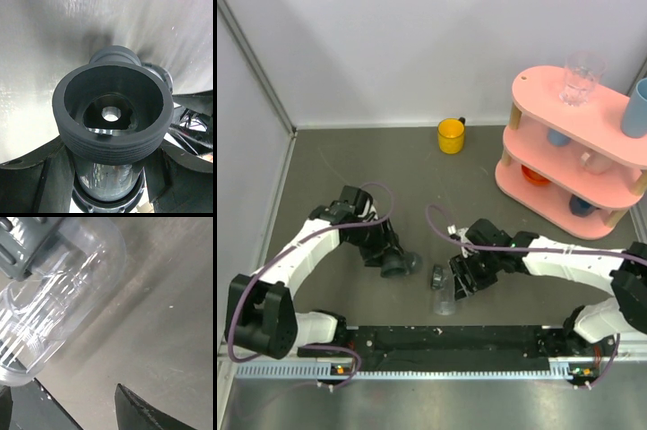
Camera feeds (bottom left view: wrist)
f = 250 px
**The gripper must shift which way to line up with the grey collar near (33, 236), left or right?**
left

**The grey collar near (33, 236): still ahead of the fingertips after they advance 5 centimeters in the direction they face? (yes/no)**
no

